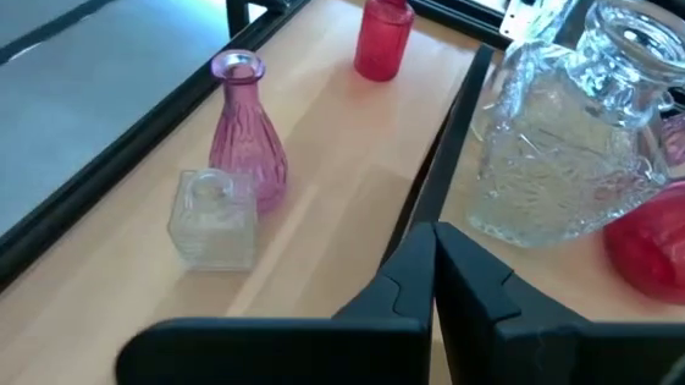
Which of the two gets the larger horizontal pixel coordinate, the pink bottle vase at [247, 150] or the red vase at [684, 243]?
Options: the red vase | the pink bottle vase

the red vase

If you listed the objects in the order a Hebrew reader scans a line, which comes last, the red vase at [684, 243] or the pink bottle vase at [247, 150]?
Options: the pink bottle vase | the red vase

the pink bottle vase

To make the pink bottle vase at [247, 150] as far from the camera as the red vase at [684, 243], which way would the pink bottle vase at [247, 150] need to move, toward the camera or away from the camera?
Options: toward the camera | away from the camera

toward the camera

If your eyes travel down the frame, which of the red vase at [684, 243] or the pink bottle vase at [247, 150] is the final one they meet?
Options: the pink bottle vase | the red vase

the red vase

A robot ignoring depth compares the image sizes of the pink bottle vase at [247, 150] and the red vase at [684, 243]. Would it underestimate or overestimate the true size of the pink bottle vase at [247, 150] relative to the red vase at [684, 243]?
Options: underestimate | overestimate

underestimate

